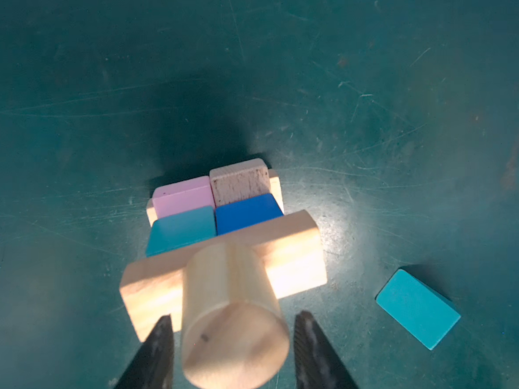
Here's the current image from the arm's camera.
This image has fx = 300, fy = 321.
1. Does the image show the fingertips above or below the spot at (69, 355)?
In the image, the fingertips are above the spot at (69, 355).
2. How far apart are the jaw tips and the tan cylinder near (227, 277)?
16 mm from the fingertips.
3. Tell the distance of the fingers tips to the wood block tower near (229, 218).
Estimated at 49 mm.
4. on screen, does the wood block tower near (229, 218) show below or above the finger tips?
The wood block tower near (229, 218) appears above the finger tips in the image.
